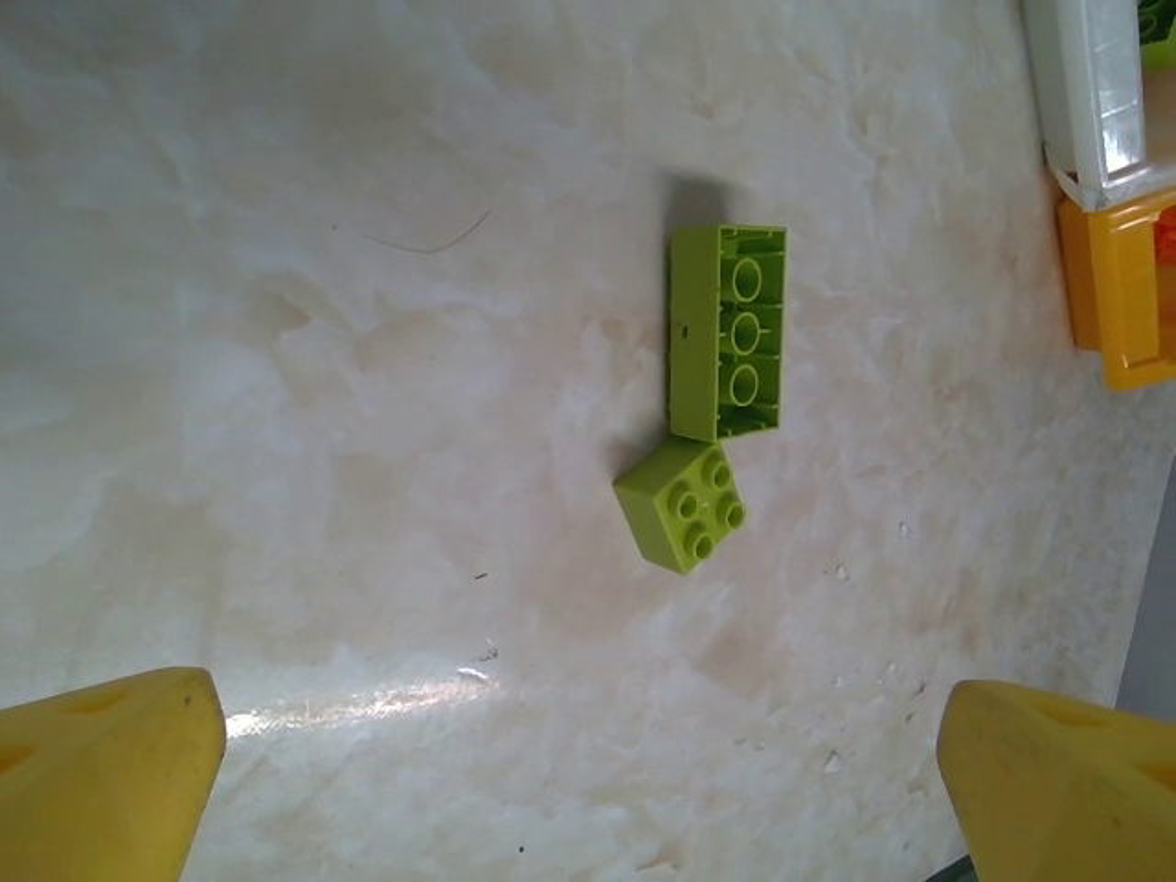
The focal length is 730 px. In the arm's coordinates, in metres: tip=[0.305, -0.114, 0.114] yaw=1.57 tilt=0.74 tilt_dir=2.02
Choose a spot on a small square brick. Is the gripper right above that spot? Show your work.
Small square brick: pixel (684, 506)
Going straight down, the gripper lands at: (311, 536)
Gap right in the image ≈ 0.106 m
Gap up in the image ≈ -0.004 m
Image right, in the arm's axes = (cos(yaw), sin(yaw)) = (cos(1.57), sin(1.57)) = (0.001, 1.000)
Image up, in the arm's axes = (-sin(yaw), cos(yaw)) = (-1.000, 0.001)
Move = gap right · image right + gap up · image up = 0.106 · (0.001, 1.000) + (-0.004) · (-1.000, 0.001) = (0.004, 0.106) m
New position = tip + move = (0.305, -0.114) + (0.004, 0.106) = (0.309, -0.008) m
Distance to move = √(0.004² + 0.106²) = 0.106 m
Lined up (within 0.02 m)? 0.106 ≥ 0.02, so no
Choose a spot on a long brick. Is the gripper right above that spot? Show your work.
Long brick: pixel (730, 331)
Going straight down, the gripper lands at: (311, 536)
Gap right in the image ≈ 0.119 m
Gap up in the image ≈ 0.049 m
Image right, in the arm's axes = (cos(yaw), sin(yaw)) = (cos(1.57), sin(1.57)) = (0.001, 1.000)
Image up, in the arm's axes = (-sin(yaw), cos(yaw)) = (-1.000, 0.001)
Move = gap right · image right + gap up · image up = 0.119 · (0.001, 1.000) + 0.049 · (-1.000, 0.001) = (-0.049, 0.119) m
New position = tip + move = (0.305, -0.114) + (-0.049, 0.119) = (0.256, 0.005) m
Distance to move = √((-0.049)² + 0.119²) = 0.129 m
Lined up (within 0.02 m)? 0.129 ≥ 0.02, so no
